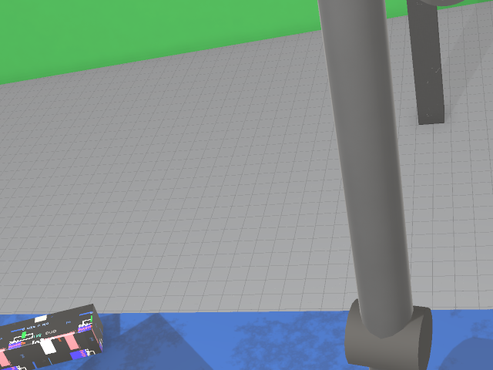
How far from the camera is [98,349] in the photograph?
92.5 centimetres

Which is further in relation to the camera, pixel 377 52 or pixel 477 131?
pixel 477 131

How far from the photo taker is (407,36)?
3.121m

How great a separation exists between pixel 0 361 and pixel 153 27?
2.601m

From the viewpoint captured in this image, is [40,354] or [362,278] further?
[40,354]

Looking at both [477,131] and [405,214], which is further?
[477,131]

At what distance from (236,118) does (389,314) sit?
2.261 meters

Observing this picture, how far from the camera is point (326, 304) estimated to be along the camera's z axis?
203.1 centimetres

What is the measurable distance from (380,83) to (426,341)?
25.7 cm

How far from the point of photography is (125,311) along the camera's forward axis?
7.109ft

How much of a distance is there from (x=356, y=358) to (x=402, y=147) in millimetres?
1895

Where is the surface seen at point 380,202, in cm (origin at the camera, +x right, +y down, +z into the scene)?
(10.2, 1.3, 60.0)

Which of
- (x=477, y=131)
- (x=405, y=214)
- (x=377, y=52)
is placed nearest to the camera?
(x=377, y=52)

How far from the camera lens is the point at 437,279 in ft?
6.624

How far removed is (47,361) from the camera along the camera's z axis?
926mm

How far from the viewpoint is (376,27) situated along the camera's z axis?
532mm

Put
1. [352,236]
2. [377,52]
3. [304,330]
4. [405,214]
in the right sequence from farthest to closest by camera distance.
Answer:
[405,214], [304,330], [352,236], [377,52]

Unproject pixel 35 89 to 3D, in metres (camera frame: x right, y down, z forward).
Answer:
(-0.918, -0.414, 3.444)

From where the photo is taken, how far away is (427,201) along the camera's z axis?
2.277 metres

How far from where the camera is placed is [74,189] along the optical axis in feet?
8.946

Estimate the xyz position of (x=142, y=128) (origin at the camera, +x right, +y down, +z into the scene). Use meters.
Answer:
(-0.392, -0.213, 2.972)

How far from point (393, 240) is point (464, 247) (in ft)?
5.075

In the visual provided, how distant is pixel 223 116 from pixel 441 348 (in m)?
2.152
